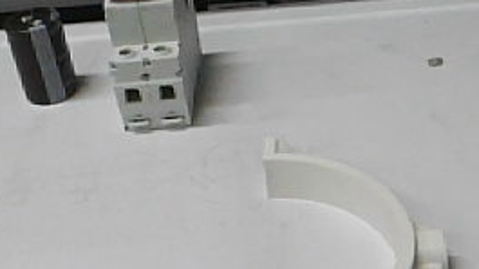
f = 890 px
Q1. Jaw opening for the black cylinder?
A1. roughly 2.8 cm

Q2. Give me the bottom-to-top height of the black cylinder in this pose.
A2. roughly 4.6 cm

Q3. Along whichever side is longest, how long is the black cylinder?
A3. roughly 5.2 cm

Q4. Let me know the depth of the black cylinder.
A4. roughly 47.1 cm

